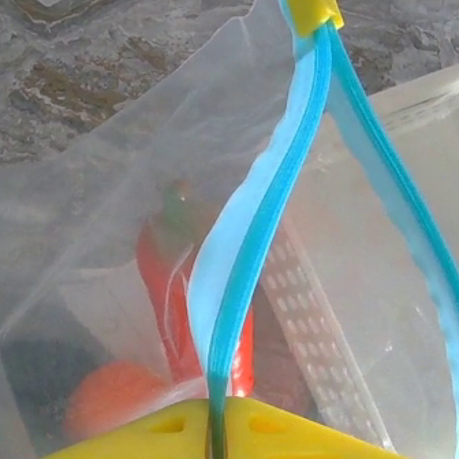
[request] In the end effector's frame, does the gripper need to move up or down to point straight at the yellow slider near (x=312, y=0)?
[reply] up
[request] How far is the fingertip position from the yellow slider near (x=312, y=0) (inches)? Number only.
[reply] 3.8
